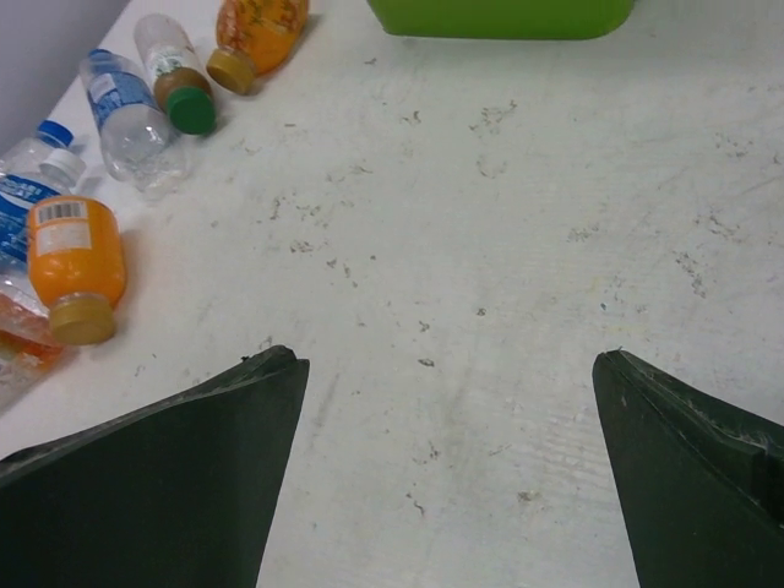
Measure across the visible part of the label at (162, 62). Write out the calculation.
Actual size ≈ 4.5 cm
Edges: (146, 67), (193, 54)
Apparent size = √((193 − 146)² + (67 − 54)²) = 49 px
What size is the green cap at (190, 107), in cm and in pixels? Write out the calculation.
Actual size ≈ 4.1 cm
Edges: (190, 87), (190, 134)
Apparent size = 134 − 87 = 47 px
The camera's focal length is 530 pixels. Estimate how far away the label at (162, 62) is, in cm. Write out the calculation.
Depth = focal length × actual size ÷ apparent size = 530 × 4.5 ÷ 49 = 48.7 cm
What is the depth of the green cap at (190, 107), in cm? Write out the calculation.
Depth = focal length × actual size ÷ apparent size = 530 × 4.1 ÷ 47 = 46.2 cm
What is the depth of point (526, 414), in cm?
28.5
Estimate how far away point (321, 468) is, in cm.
31.0
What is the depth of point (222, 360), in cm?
37.3
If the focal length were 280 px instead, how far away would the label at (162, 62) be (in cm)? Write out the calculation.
Depth = focal length × actual size ÷ apparent size = 280 × 4.5 ÷ 49 = 25.7 cm
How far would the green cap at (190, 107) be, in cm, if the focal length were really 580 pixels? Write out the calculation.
Depth = focal length × actual size ÷ apparent size = 580 × 4.1 ÷ 47 = 50.6 cm
